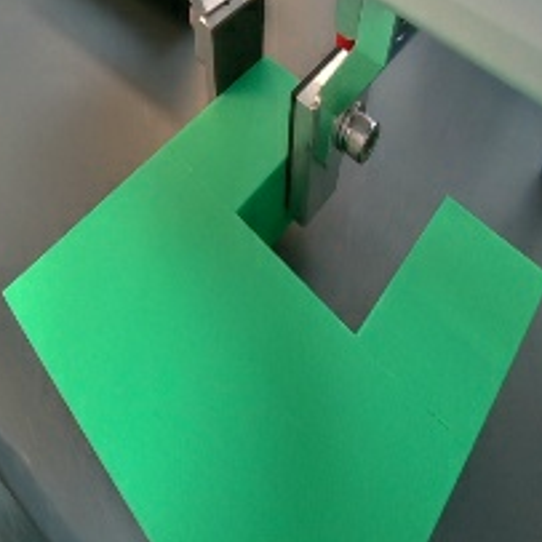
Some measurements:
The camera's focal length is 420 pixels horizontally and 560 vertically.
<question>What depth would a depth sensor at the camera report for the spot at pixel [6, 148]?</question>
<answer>It's roughly 7.2 inches from the lens.</answer>
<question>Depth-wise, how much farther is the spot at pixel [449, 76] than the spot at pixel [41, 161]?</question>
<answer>1.2 inches behind.</answer>
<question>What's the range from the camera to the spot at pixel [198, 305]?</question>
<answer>It's roughly 4.2 inches from the lens.</answer>
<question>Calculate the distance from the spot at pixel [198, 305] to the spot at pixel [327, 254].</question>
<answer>They're about 2.9 inches apart.</answer>
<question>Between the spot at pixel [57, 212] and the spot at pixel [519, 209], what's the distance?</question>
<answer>~7.6 inches</answer>
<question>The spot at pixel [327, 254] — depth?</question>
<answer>I'd estimate 6.5 inches.</answer>
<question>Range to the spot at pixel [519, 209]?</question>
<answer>About 7.0 inches from the camera.</answer>
